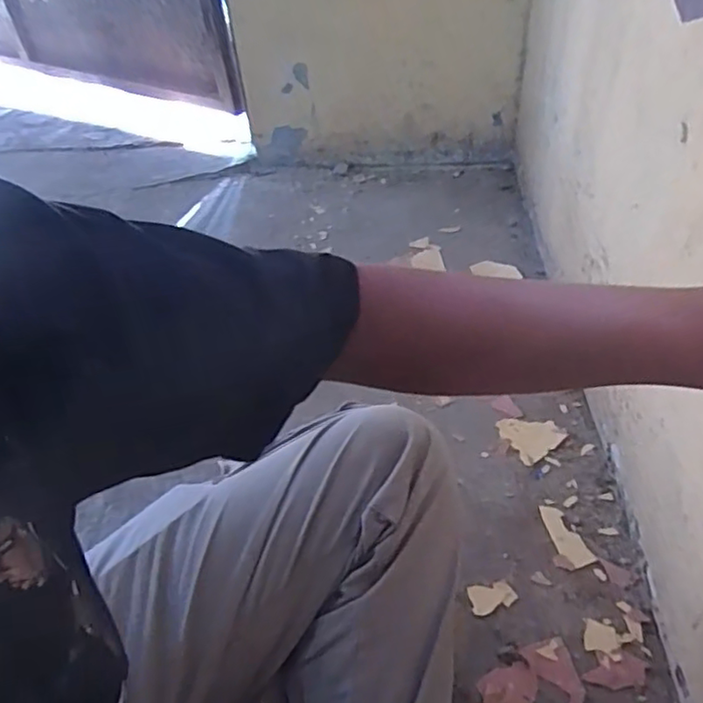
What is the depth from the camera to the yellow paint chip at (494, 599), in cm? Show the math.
Edges: (471, 608), (517, 595)
Actual size across the line of sight ≈ 5.5 cm
Apparent size = √((517 - 471)² + (608 - 595)²) = 48 px
Focal length ≈ 630 px
Depth = focal length × actual size / apparent size = 630 × 5.5 / 48 = 72.2 cm
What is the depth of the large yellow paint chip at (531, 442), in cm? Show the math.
Edges: (499, 435), (568, 435)
Actual size across the line of sight ≈ 9.7 cm
Apparent size = 568 - 499 = 69 px
Depth = focal length × actual size / apparent size = 630 × 9.7 / 69 = 88.6 cm
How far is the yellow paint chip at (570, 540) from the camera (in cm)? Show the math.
Edges: (538, 506), (585, 567)
Actual size across the line of sight ≈ 9.3 cm
Apparent size = √((585 - 538)² + (567 - 506)²) = 77 px
Depth = focal length × actual size / apparent size = 630 × 9.3 / 77 = 76.1 cm
